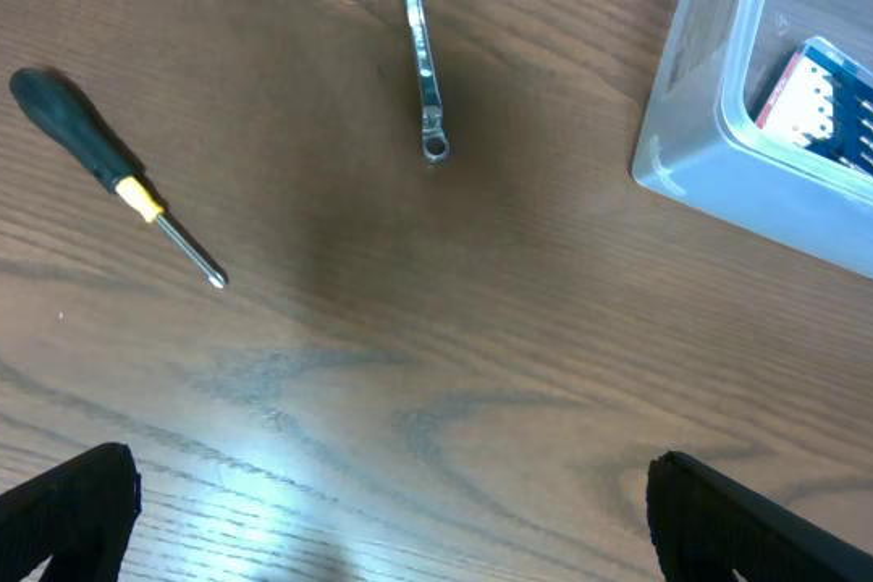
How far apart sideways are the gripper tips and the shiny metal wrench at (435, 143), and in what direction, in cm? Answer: right: 2.4 cm
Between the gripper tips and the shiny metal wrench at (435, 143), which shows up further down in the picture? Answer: the gripper tips
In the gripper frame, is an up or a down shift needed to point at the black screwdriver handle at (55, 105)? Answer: up
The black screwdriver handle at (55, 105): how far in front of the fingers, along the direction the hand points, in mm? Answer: 206 mm
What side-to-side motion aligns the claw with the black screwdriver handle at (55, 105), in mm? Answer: left: 171 mm
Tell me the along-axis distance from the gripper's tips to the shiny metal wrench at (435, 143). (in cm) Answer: 23.3 cm
